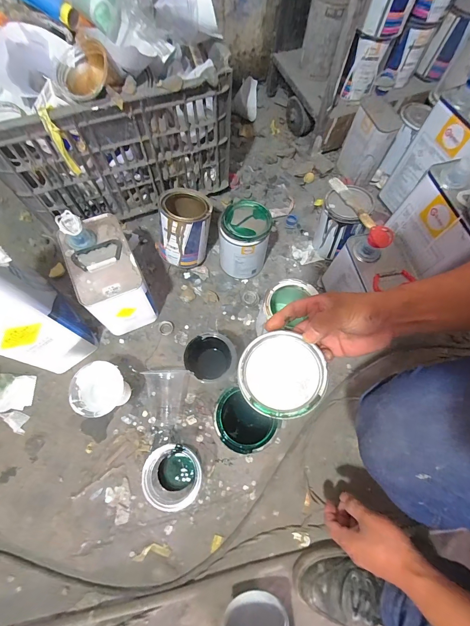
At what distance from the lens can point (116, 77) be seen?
48.6 cm

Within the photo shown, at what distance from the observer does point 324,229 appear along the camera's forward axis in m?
0.653

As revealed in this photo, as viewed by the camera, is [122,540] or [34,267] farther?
[34,267]

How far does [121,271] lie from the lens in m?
0.512

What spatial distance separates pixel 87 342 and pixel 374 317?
52.2cm

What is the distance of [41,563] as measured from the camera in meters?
0.479

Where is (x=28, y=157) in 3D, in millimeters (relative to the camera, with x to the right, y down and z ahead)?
(-372, -279, 523)

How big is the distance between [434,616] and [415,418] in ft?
0.650

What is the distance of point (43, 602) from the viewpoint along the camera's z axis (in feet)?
1.501

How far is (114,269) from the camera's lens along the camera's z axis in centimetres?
51.3

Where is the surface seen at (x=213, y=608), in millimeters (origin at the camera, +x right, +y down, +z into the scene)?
(-36, 495, 464)

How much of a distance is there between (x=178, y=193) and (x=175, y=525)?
64.4cm

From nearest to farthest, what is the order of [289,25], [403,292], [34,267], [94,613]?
1. [403,292]
2. [94,613]
3. [34,267]
4. [289,25]

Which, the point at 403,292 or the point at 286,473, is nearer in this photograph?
the point at 403,292

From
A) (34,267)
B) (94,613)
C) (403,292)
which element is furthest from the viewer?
(34,267)

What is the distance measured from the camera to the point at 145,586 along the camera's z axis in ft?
1.529

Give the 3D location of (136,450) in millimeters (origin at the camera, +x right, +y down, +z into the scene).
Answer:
(-189, 266, 543)

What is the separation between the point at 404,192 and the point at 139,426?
82.1 centimetres

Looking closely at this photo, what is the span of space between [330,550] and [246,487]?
16.2 cm

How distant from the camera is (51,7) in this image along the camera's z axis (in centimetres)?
55.5

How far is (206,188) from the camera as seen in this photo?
0.747 metres

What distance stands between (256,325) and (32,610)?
24.44 inches
